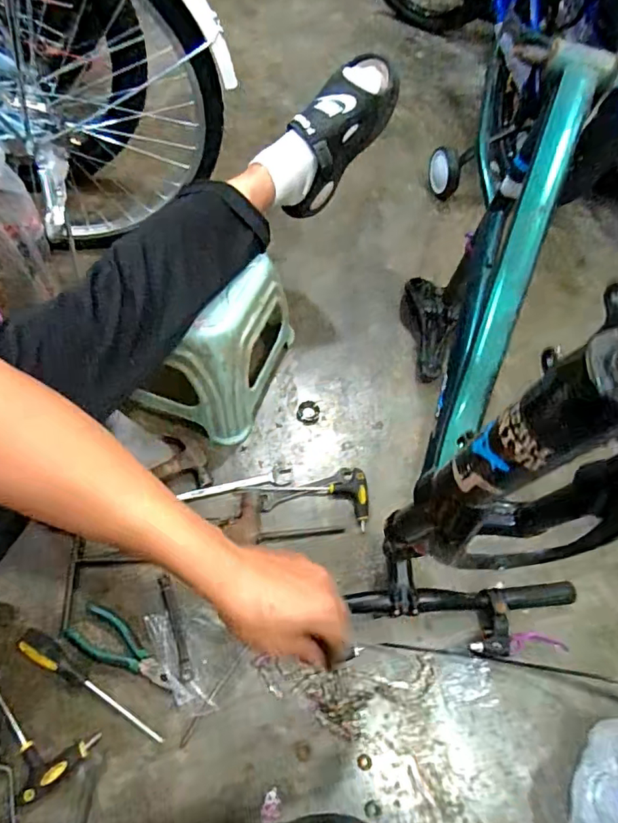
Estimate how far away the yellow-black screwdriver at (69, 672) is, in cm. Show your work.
Edge pixels: (18, 639), (164, 740)
Actual span across the view ≈ 22.4 cm
Span in the image = sqrt((164 - 18)^2 + (740 - 639)^2) = 178 px
Focal length ≈ 520 px
Depth = focal length * actual span / span in the image = 520 * 22.4 / 178 = 65.4 cm
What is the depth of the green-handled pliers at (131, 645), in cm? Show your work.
Edge pixels: (87, 615), (168, 680)
Actual span across the view ≈ 13.8 cm
Span in the image = sqrt((168 - 87)^2 + (680 - 615)^2) = 104 px
Depth = focal length * actual span / span in the image = 520 * 13.8 / 104 = 69.0 cm
